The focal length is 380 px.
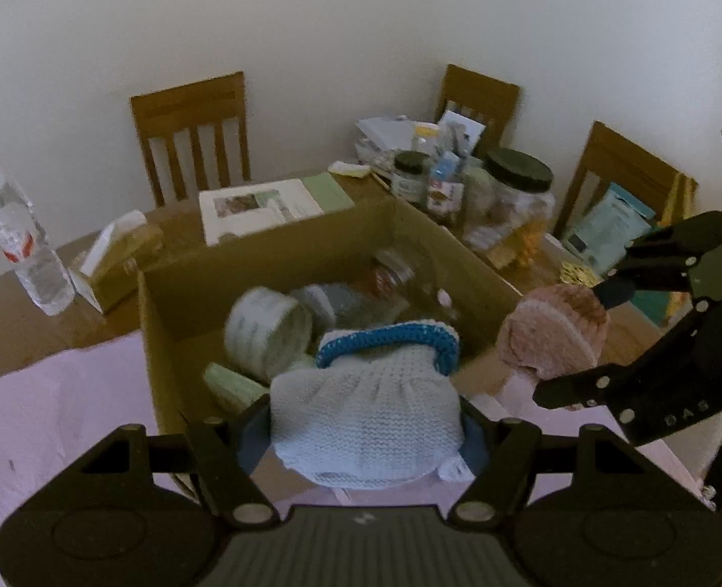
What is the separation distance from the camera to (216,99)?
106.0 cm

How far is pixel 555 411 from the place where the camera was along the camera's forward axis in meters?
0.330

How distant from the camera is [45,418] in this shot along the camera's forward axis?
28.5 cm

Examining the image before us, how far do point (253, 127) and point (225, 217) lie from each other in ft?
2.768

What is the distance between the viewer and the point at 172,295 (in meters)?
0.340

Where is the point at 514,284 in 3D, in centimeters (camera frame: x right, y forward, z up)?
(20.5, 47.8, 1.4)

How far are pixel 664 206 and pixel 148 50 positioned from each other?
60.19 inches

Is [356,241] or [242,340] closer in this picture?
[242,340]

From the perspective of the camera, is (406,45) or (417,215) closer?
(417,215)

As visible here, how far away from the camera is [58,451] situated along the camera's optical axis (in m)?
0.261

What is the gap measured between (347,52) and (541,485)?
140.3cm

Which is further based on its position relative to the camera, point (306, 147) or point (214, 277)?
point (306, 147)

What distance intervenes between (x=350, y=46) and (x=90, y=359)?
4.266 ft

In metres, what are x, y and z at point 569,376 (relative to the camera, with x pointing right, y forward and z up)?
(0.110, 0.175, -0.042)

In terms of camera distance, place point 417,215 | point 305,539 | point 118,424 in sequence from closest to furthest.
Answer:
point 305,539
point 118,424
point 417,215

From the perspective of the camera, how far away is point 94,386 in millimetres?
325

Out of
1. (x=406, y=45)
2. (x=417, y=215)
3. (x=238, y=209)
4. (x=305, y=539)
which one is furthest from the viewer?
(x=406, y=45)

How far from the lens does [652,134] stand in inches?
29.70

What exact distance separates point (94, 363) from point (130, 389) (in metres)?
0.071

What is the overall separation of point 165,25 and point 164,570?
1314 millimetres

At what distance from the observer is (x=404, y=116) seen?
141.5cm

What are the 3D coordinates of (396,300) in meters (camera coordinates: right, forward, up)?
(0.036, 0.380, -0.007)

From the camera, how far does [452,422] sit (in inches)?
4.31
